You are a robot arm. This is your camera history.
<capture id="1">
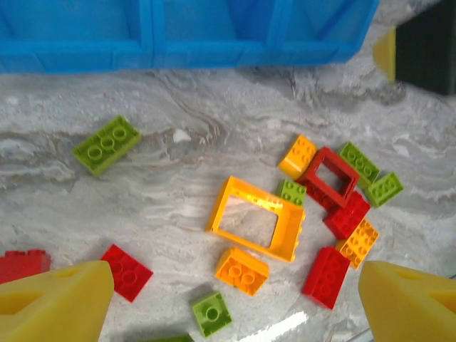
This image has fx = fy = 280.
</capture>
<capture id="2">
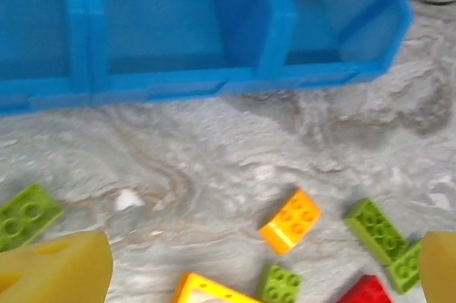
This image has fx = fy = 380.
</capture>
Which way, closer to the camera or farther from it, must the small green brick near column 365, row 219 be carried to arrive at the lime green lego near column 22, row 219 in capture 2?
Closer.
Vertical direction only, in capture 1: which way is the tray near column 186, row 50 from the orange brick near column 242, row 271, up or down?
Up.
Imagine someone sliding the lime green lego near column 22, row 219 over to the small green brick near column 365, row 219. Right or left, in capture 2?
Right.
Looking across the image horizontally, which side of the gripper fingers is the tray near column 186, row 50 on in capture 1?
Left.
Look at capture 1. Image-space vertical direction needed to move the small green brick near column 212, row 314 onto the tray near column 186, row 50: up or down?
Up.
